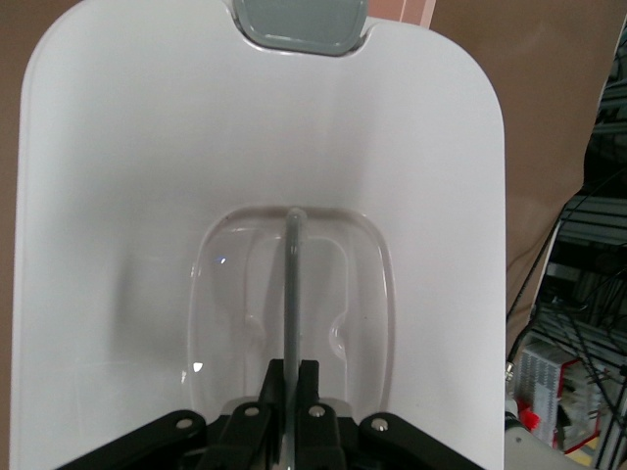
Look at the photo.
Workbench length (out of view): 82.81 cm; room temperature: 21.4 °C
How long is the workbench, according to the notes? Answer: The workbench is 82.81 cm long.
Let me check the distance from the spot at (515, 234) to the spot at (71, 175). Give it in cm. A rough figure will do. Answer in JSON. Answer: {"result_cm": 72}
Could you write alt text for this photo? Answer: View from above of a black gripper in front of a clear plastic piece and a white panel with rounded corners.
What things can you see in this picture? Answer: There is a large white rounded panel with a grey tab, a clear plastic piece, a black gripper, a brown surface, and some dark cables and clutter.
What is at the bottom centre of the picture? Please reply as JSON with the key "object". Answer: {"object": "black gripper"}
